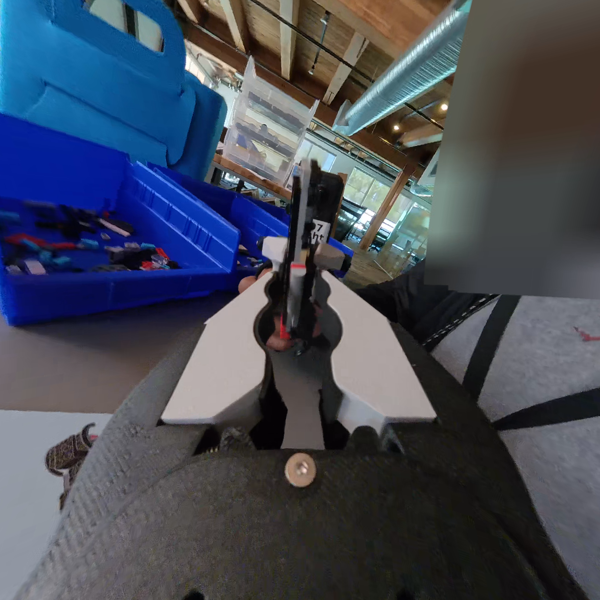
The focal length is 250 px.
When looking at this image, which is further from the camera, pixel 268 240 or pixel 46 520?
pixel 268 240

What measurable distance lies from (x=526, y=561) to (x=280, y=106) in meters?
1.847

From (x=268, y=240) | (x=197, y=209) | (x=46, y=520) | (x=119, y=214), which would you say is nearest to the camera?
(x=46, y=520)

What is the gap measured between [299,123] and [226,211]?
124.1 cm

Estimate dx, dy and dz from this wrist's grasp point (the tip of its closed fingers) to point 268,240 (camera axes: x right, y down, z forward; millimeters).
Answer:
(-25, -31, 46)

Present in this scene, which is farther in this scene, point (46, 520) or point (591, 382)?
point (591, 382)

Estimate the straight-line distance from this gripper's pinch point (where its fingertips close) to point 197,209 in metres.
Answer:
0.267

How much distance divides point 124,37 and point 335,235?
1994 millimetres

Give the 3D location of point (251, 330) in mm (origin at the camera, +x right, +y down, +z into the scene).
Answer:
(-18, 11, 91)

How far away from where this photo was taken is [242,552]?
1.59 inches

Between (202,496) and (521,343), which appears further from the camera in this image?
(521,343)

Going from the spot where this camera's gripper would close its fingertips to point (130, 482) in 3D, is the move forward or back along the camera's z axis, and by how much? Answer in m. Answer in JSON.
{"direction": "back", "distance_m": 0.100}

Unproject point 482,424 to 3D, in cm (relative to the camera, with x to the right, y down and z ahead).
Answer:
(4.5, 3.1, 6.2)

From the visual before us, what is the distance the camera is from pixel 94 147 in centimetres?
37.7

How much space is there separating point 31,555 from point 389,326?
0.601ft

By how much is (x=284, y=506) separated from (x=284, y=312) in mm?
109

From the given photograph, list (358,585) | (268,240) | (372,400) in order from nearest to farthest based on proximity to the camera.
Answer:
(358,585) < (372,400) < (268,240)

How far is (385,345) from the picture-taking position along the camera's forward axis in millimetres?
85

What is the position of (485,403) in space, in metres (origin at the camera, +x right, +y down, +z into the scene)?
(0.192, 0.107, 0.260)

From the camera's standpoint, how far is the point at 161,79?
43.1cm

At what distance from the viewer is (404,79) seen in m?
2.846

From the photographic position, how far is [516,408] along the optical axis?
23.7 cm

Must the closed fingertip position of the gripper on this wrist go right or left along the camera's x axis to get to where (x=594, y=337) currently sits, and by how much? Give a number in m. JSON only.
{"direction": "right", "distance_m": 0.247}

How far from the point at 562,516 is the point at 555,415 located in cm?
7.0

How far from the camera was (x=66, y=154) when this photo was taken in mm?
358

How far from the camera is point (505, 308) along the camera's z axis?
0.952 ft

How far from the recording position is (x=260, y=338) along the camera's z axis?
9.3 centimetres
